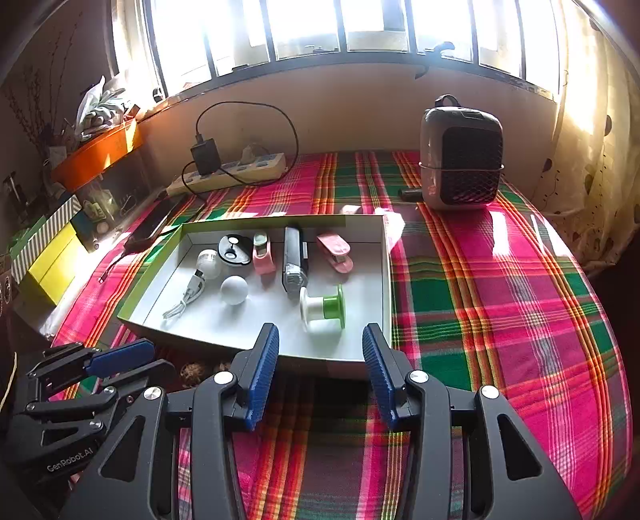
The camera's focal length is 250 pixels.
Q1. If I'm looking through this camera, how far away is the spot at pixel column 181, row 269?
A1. The camera depth at the spot at pixel column 181, row 269 is 10.4 inches.

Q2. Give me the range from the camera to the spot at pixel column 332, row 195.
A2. From the viewpoint of this photo, the spot at pixel column 332, row 195 is 13.5 inches away.

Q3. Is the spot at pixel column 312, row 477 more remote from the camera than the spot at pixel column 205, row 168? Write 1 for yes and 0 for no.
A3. 0

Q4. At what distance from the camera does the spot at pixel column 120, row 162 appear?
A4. The spot at pixel column 120, row 162 is at a depth of 15.7 inches.

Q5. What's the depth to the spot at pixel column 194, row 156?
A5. The image puts the spot at pixel column 194, row 156 at a depth of 16.0 inches.

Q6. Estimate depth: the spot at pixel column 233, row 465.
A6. Along the camera's viewing axis, the spot at pixel column 233, row 465 is 1.8 inches out.

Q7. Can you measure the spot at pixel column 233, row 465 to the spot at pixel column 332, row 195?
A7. The real-world distance between the spot at pixel column 233, row 465 and the spot at pixel column 332, row 195 is approximately 13.3 inches.

